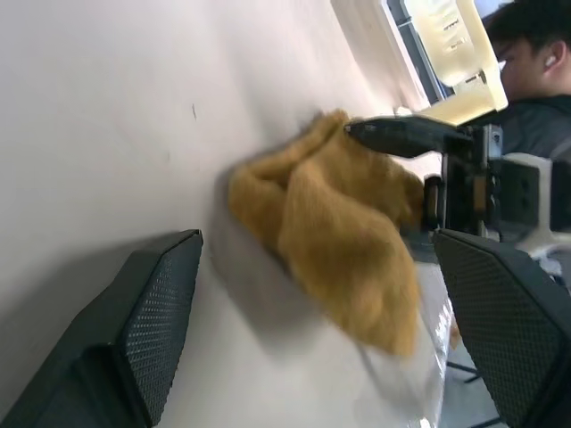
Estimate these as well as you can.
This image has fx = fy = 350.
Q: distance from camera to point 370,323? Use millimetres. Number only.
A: 115
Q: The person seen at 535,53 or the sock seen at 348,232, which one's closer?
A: sock
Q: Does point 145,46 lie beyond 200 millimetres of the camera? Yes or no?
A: no
